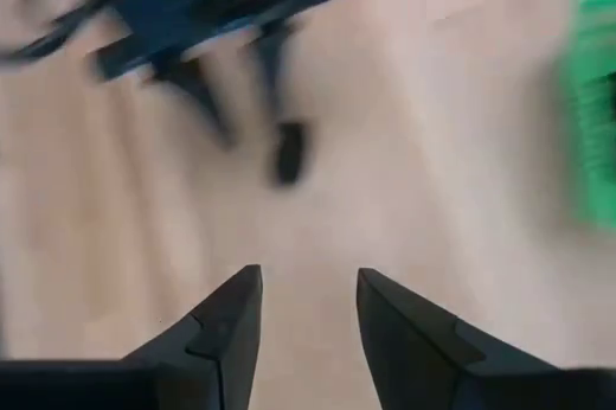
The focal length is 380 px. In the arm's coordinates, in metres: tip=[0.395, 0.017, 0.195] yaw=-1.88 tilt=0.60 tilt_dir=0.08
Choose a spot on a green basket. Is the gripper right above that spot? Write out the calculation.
Green basket: at (613, 40)
Going straight down, the gripper lands at: (354, 285)
Gap right in the image: about 0.189 m
Gap up in the image: about 0.173 m
Image right, in the arm's axes = (cos(yaw), sin(yaw)) = (cos(-1.88), sin(-1.88)) = (-0.304, -0.953)
Image up, in the arm's axes = (-sin(yaw), cos(yaw)) = (0.953, -0.304)
Move = gap right * image right + gap up * image up = 0.189 * (-0.304, -0.953) + 0.173 * (0.953, -0.304) = (0.107, -0.233) m
New position = tip + move = (0.395, 0.017) + (0.107, -0.233) = (0.502, -0.216) m
Length of the move = sqrt(0.107^2 + (-0.233)^2) = 0.256 m
Lined up (within 0.02 m)? 0.256 >= 0.02, so no
